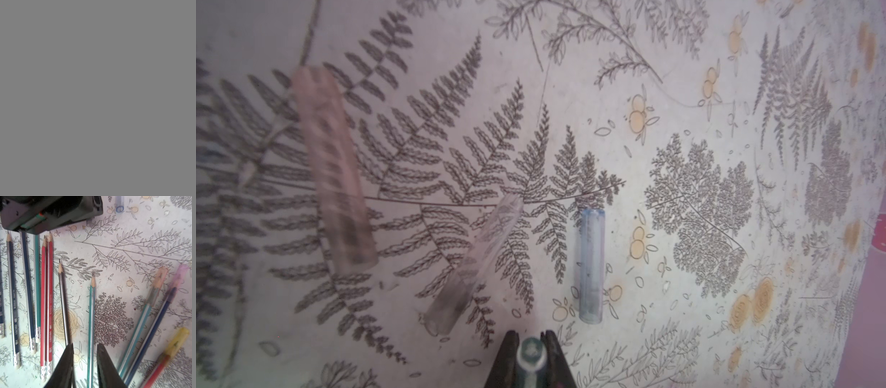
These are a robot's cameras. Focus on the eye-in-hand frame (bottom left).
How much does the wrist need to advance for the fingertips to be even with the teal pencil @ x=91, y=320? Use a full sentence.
In the pointing direction, the distance still to close between the jaws and the teal pencil @ x=91, y=320 is 4.6cm.
